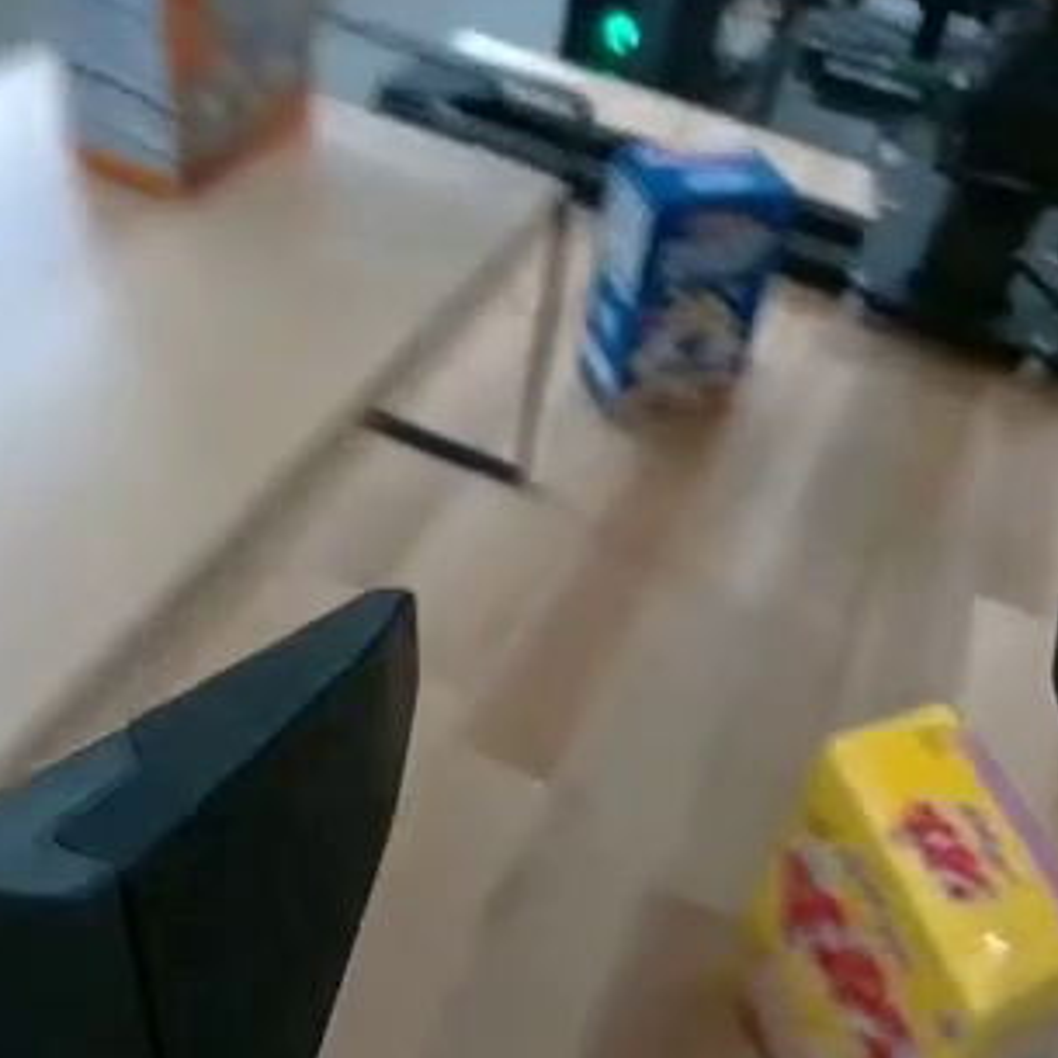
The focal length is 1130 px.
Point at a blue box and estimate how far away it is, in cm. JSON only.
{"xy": [698, 209], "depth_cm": 47.7}
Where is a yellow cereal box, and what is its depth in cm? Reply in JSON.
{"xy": [931, 948], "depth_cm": 24.3}
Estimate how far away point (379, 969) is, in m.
0.331
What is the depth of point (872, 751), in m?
0.272
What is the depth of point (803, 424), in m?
0.571
